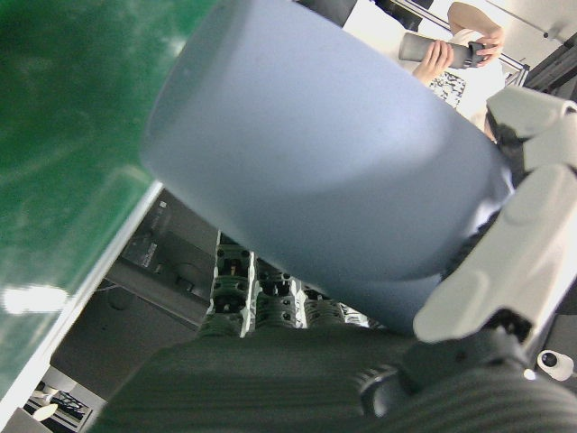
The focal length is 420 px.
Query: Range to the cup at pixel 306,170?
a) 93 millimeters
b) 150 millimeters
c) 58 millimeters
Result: a)
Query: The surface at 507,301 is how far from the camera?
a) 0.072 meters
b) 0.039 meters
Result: a)
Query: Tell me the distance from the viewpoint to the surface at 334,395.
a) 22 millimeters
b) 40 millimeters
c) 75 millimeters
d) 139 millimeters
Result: c)
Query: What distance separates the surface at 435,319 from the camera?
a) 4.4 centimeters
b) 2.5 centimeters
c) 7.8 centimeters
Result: c)
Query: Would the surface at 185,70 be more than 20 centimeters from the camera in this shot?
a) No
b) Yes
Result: a)
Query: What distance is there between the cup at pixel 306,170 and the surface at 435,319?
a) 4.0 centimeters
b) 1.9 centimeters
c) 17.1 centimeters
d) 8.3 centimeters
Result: a)
